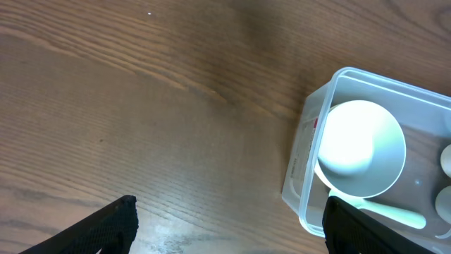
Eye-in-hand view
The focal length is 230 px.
Robot self-check: advance 30 centimetres in gripper direction; still short of the white bowl at (359, 166)? -> No.
Robot self-check: advance 12 centimetres in gripper direction; still short of the container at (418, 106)? -> Yes.
Relative to the hand, does the white bowl at (359, 166) fall on the left or right? -> From what I can see, right.
How far do I need to slide sideways to line up with the container (cm)? -> 24.2 centimetres right, more or less.
